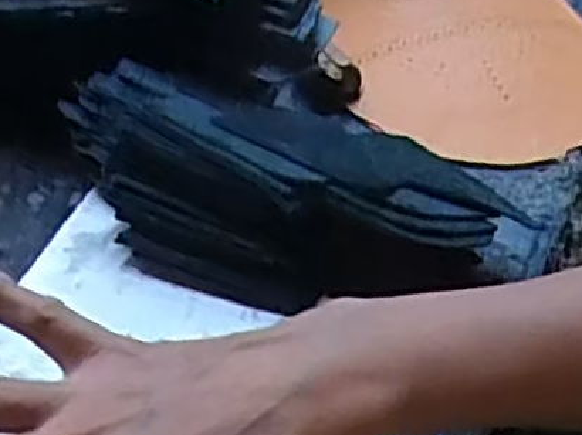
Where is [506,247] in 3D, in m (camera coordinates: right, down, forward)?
(0.106, 0.014, 0.460)

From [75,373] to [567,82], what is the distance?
0.362m

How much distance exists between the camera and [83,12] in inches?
18.98

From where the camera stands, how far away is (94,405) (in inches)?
12.02

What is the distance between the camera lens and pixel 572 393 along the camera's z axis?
0.322 meters

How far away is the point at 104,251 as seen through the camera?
1.411ft

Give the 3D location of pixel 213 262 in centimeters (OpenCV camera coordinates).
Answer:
(-3.1, 1.9, 40.1)

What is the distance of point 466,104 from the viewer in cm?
55.0

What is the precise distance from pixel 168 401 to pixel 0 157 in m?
0.274

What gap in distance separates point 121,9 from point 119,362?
0.213 m

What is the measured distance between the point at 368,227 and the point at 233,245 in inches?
2.19

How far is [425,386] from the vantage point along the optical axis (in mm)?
297

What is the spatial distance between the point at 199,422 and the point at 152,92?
19.0 centimetres

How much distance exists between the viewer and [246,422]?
28.7 centimetres

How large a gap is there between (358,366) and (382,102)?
0.951ft

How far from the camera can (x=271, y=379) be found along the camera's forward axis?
294 mm

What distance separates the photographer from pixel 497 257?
1.486 feet

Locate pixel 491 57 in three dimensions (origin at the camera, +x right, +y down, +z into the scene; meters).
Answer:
(0.120, -0.095, 0.567)
